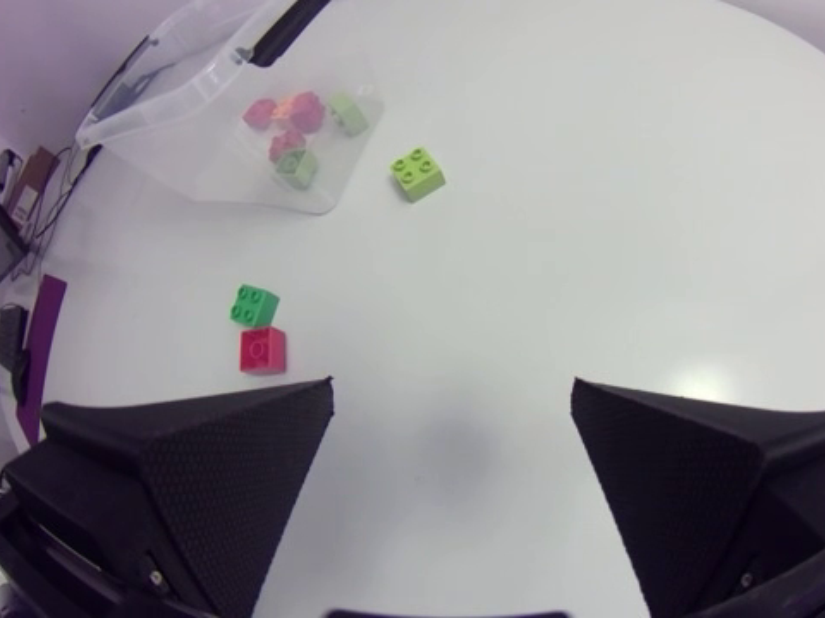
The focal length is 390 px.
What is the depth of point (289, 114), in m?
0.231
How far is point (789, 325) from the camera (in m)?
0.202
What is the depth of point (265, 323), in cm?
28.7
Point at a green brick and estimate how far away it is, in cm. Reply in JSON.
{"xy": [416, 172], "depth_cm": 28.9}
